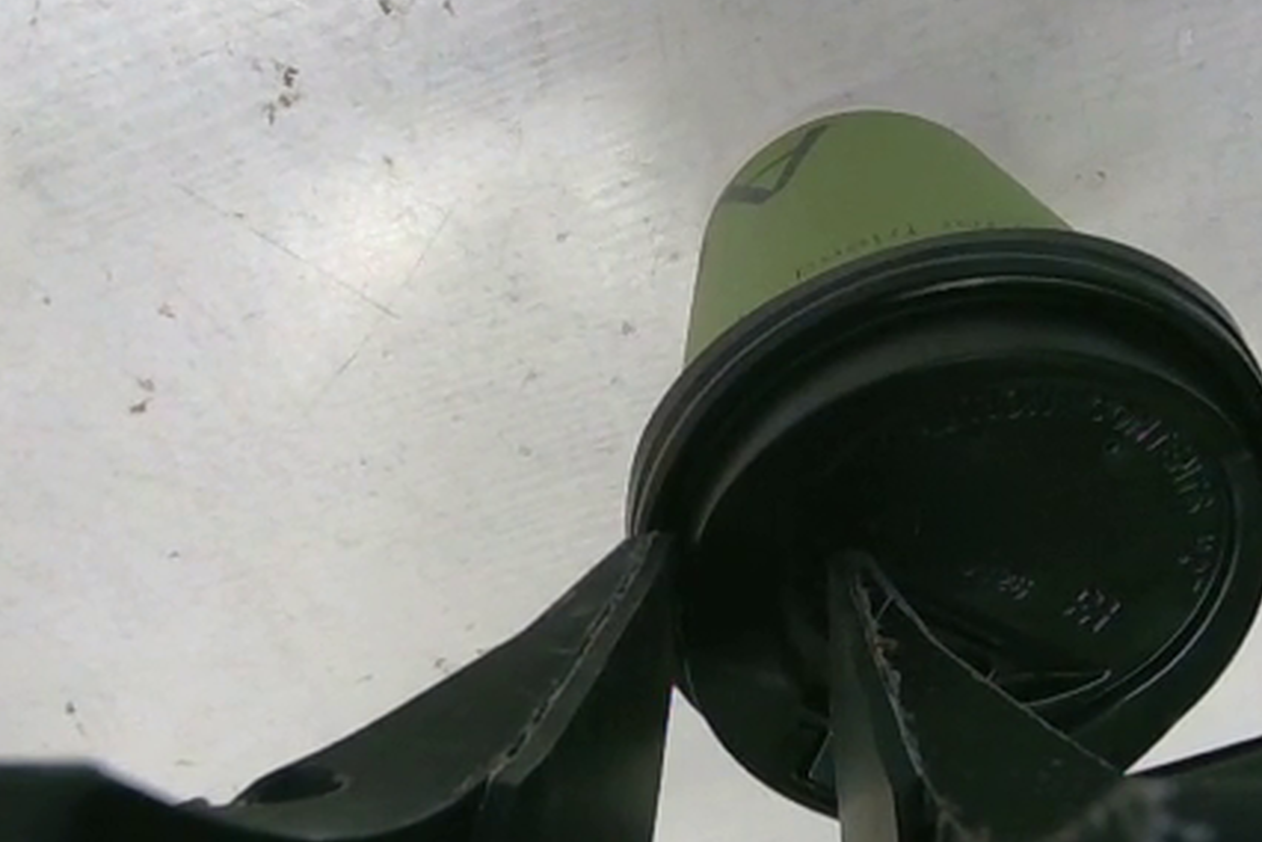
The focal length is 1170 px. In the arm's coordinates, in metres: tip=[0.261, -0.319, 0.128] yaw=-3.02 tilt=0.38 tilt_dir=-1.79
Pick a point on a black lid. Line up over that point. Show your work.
Black lid: at (1020, 419)
Going straight down, the gripper lands at: (748, 568)
Offset right in the image ≈ 0.032 m
Offset up in the image ≈ 0.022 m
Image right, in the arm's axes = (cos(yaw), sin(yaw)) = (cos(-3.02), sin(-3.02)) = (-0.993, -0.121)
Image up, in the arm's axes = (-sin(yaw), cos(yaw)) = (0.121, -0.993)
Move = offset right × image right + offset up × image up = 0.032 × (-0.993, -0.121) + 0.022 × (0.121, -0.993) = (-0.029, -0.026) m
Target = tip + move = (0.261, -0.319) + (-0.029, -0.026) = (0.232, -0.345) m
Distance to move = √((-0.029)² + (-0.026)²) = 0.039 m
Lined up to begin with (within 0.02 m)? 0.039 ≥ 0.02, so no
